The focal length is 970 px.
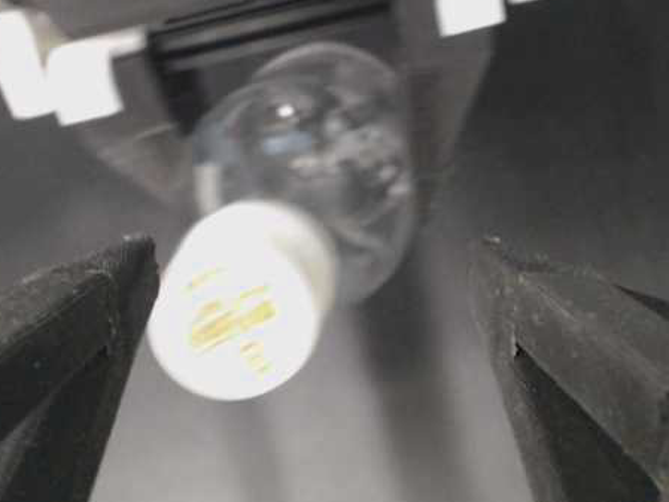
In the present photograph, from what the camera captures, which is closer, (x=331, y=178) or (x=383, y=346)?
(x=331, y=178)

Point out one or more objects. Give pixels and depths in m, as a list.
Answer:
- cap (237,304): 0.179 m

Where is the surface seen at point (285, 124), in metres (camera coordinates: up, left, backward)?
(0.032, 0.012, -0.241)

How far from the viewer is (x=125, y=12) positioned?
0.558ft

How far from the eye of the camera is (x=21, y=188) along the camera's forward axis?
396 mm

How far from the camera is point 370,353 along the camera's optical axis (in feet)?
1.31

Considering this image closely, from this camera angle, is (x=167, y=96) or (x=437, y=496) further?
(x=437, y=496)

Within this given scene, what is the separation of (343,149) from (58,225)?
0.19m

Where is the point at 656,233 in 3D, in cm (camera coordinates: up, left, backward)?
(0.7, -12.2, -37.1)

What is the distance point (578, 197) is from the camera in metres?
0.37

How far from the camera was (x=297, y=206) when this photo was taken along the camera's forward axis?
227mm

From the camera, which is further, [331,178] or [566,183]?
[566,183]

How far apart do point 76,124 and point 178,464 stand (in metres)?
0.20

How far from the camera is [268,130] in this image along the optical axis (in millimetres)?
240

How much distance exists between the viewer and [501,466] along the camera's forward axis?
40.6 cm

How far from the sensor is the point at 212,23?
269 millimetres

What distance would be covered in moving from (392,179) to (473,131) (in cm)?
12.2

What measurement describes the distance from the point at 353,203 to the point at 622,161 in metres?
0.16
